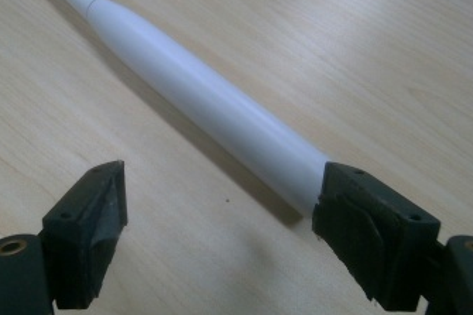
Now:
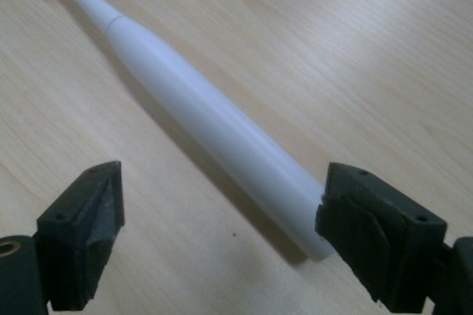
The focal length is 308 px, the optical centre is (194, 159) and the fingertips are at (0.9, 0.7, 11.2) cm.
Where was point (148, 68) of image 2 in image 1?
[130, 44]
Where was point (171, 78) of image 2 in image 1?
[153, 52]
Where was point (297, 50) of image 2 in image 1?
[276, 24]
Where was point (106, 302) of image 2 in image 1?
[112, 289]
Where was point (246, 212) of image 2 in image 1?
[237, 178]
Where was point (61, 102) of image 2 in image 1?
[45, 85]
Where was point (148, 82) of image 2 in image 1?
[131, 59]
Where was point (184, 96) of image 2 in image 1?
[167, 68]
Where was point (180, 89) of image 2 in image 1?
[163, 61]
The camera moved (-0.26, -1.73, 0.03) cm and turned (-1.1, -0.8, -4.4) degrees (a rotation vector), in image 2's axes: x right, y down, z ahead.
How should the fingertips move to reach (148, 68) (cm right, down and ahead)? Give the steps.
In image 1: (130, 44)
Lens distortion: small
Without the rotation = (130, 44) rotated by (1.1, 0.8, 4.4) degrees = (143, 33)
Disparity in y = 33 - 68 = -35 px
Pixels from centre = 33 - 159 = -126 px
Depth = (focal length * move down - pixels from centre * move ahead) / disparity = (308 * (-1.73) - (-126) * 0.03) / (-35) = (-532.84 - (-3.78)) / (-35) = -529.06 / (-35) = 15.1 cm
Right of the camera = (x - centre x) * depth / focal length = (148 - 194) * 15.1 / 308 = -2.3 cm
Down from the camera = (y - centre y) * depth / focal length = (68 - 159) * 15.1 / 308 = -4.5 cm
From the fingertips = (right, down, depth) - fingertips = (-2.3, -4.5, 15.1) - (0.9, 0.7, 11.2) = (-3.2, -5.2, 3.9) cm
If I closed now, would that point be between the fingertips? no
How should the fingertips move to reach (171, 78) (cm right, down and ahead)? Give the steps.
In image 1: (153, 52)
Lens distortion: small
Without the rotation = (153, 52) rotated by (1.1, 0.8, 4.4) degrees = (166, 43)
Disparity in y = 43 - 78 = -35 px
Pixels from centre = 43 - 159 = -116 px
Depth = (focal length * move down - pixels from centre * move ahead) / disparity = (308 * (-1.73) - (-116) * 0.03) / (-35) = (-532.84 - (-3.48)) / (-35) = -529.36 / (-35) = 15.1 cm
Right of the camera = (x - centre x) * depth / focal length = (171 - 194) * 15.1 / 308 = -1.1 cm
Down from the camera = (y - centre y) * depth / focal length = (78 - 159) * 15.1 / 308 = -4.0 cm
From the fingertips = (right, down, depth) - fingertips = (-1.1, -4.0, 15.1) - (0.9, 0.7, 11.2) = (-2.0, -4.7, 3.9) cm
If I closed now, would that point be between the fingertips? no
